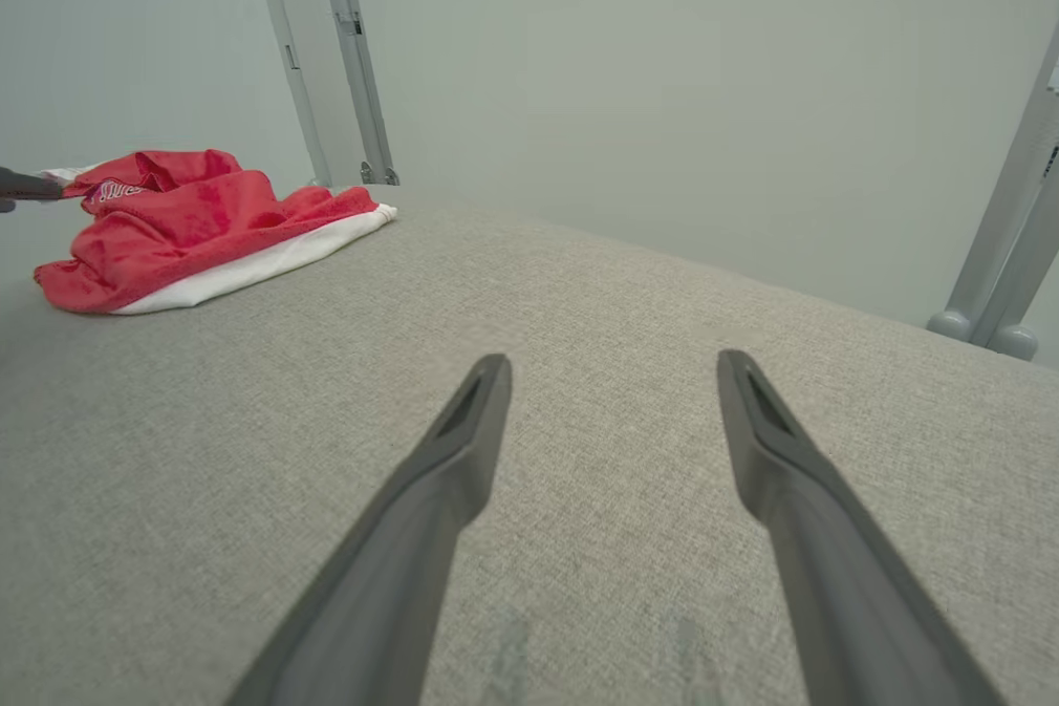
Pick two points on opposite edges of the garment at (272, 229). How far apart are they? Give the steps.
Actual size ≈ 20.7 cm
Opposite edges: (80, 233), (378, 228)
Size in the image = √((378 − 80)² + (233 − 228)²) = 298 px
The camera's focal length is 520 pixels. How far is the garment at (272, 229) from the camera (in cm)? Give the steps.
Depth = focal length × actual size ÷ size in the image = 520 × 20.7 ÷ 298 = 36.1 cm
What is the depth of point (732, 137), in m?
0.617
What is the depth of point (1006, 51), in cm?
44.2
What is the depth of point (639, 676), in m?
0.137
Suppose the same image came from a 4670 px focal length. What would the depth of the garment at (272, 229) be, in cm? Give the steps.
Depth = focal length × actual size ÷ size in the image = 4670 × 20.7 ÷ 298 = 324.4 cm
